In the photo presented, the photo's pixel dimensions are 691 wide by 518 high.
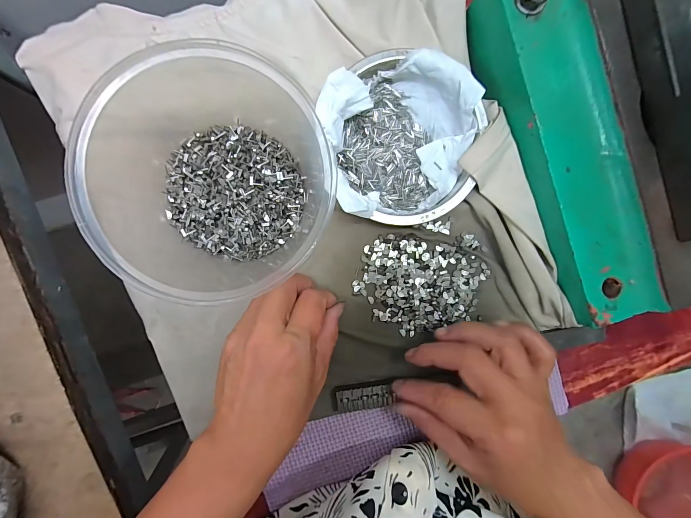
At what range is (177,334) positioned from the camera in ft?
0.813

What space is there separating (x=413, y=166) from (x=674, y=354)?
0.969ft

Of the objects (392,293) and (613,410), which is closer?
(392,293)

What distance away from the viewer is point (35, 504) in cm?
21.5

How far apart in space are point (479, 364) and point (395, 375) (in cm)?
7.4

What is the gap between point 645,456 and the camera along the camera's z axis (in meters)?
1.055

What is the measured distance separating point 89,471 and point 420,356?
243 mm

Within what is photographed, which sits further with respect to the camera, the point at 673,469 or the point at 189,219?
the point at 673,469

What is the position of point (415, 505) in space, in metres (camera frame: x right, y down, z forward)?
(0.047, 0.165, 0.210)

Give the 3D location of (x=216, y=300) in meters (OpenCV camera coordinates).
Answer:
(-0.073, 0.023, 0.177)

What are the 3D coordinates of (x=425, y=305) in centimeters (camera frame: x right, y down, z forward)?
(6.4, 3.7, 25.3)

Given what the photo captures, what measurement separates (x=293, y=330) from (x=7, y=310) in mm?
191

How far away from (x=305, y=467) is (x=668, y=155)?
33.9 cm

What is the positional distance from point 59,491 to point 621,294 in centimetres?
41.6

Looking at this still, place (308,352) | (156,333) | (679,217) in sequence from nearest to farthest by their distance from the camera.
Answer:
1. (308,352)
2. (679,217)
3. (156,333)

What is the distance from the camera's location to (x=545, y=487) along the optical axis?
18.3cm

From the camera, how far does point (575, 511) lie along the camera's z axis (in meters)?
0.198

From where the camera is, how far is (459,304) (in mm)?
256

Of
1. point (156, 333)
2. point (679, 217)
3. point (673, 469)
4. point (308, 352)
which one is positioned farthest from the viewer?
point (673, 469)

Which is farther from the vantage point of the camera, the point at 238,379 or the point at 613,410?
the point at 613,410

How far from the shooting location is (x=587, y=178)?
0.698 feet

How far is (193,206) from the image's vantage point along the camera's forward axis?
22.7 cm

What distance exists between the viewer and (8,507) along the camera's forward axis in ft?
0.646
